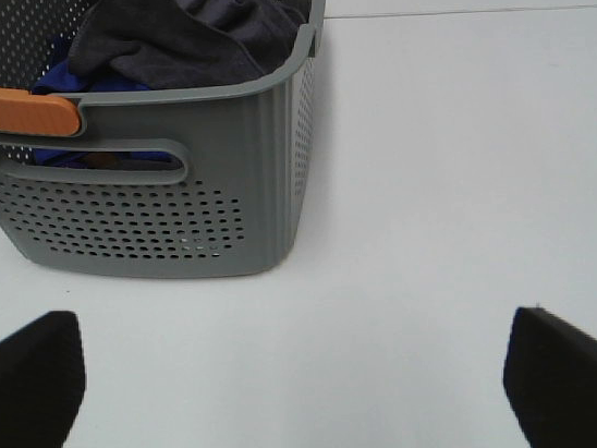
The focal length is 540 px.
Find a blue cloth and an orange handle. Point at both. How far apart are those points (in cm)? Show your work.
Blue cloth: at (64, 79), depth ~ 49.9 cm
Orange handle: at (15, 111), depth ~ 28.9 cm
Offset across the image ~ 9.2 cm
Depth offset = 49.9 - 28.9 = 21.0 cm
Distance = sqrt(offset across the image**2 + depth offset**2) = sqrt(9.2**2 + 21.0**2) = 22.9 cm
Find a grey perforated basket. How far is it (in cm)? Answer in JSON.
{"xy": [167, 207], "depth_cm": 35.9}
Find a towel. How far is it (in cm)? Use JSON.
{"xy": [183, 23], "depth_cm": 46.8}
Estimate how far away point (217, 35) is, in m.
0.472
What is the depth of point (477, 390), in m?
0.370
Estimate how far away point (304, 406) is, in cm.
36.5
